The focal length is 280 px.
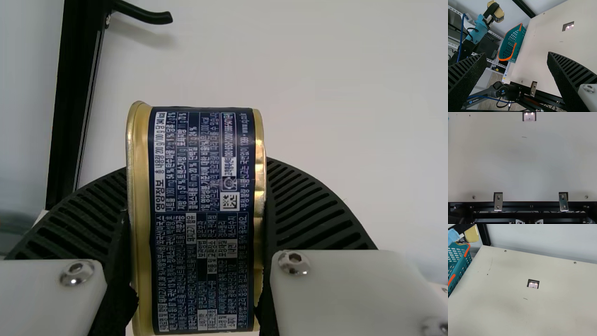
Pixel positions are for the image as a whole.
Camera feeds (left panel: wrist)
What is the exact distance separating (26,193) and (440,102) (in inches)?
29.54

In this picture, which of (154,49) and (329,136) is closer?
(154,49)

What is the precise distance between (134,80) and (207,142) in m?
0.357

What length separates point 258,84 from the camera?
1.420 ft

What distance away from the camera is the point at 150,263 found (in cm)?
9.8

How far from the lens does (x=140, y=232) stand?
96 mm

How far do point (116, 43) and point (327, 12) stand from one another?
0.299 meters

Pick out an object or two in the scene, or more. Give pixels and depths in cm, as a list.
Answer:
- can (201,218): 9.8 cm

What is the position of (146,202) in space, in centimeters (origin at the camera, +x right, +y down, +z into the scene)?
(-2.7, 1.2, 9.6)

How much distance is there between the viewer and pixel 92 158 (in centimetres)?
46.9

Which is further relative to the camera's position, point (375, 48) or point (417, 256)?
point (417, 256)

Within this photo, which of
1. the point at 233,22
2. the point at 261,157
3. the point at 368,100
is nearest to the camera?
the point at 261,157

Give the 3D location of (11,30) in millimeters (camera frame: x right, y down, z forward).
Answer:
(-272, -177, 348)

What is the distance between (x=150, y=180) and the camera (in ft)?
0.312

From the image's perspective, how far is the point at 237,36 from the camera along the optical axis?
15.23 inches

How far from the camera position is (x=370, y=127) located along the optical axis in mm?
501

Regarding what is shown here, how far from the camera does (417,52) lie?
0.423 meters

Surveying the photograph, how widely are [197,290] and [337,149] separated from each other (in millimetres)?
485
